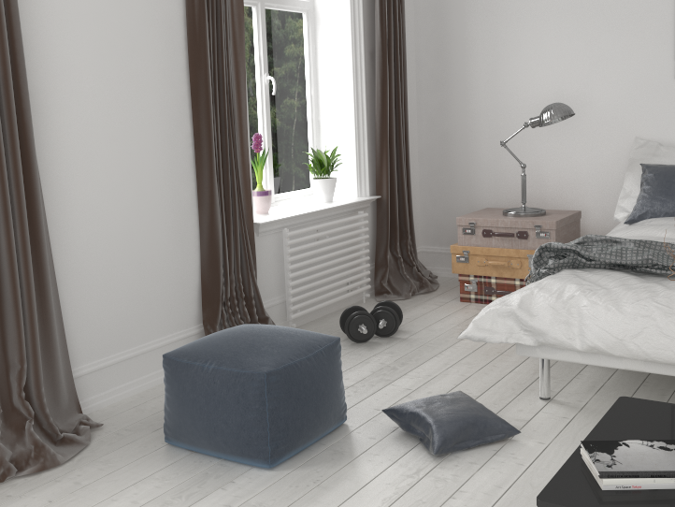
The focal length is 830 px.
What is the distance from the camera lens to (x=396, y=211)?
5.65 m

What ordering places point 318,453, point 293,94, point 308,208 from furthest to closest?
point 293,94 > point 308,208 > point 318,453

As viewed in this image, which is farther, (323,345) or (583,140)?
(583,140)

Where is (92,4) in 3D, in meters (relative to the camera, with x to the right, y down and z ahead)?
(-1.06, -1.08, 3.52)

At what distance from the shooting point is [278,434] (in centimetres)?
299

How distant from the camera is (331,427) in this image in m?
3.26

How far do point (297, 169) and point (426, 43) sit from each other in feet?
4.64

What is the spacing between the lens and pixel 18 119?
3126mm

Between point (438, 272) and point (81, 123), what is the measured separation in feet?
10.9

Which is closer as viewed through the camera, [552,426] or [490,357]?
[552,426]

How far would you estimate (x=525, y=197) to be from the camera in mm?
5268

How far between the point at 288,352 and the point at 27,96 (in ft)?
4.57

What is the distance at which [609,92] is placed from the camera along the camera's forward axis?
5341mm

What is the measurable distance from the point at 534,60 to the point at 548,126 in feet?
1.50

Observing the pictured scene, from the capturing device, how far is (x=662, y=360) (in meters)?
3.13

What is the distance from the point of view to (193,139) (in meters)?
4.11

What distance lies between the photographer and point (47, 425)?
322 centimetres

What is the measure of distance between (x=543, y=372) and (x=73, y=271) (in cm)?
205

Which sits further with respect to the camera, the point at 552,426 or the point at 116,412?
the point at 116,412

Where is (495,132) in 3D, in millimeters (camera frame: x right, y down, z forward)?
(1113, -851, 5802)

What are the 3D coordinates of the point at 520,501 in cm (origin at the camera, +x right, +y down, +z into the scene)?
(59, 79, 270)

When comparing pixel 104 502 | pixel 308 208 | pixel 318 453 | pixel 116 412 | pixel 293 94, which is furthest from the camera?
pixel 293 94

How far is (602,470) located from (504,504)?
658mm
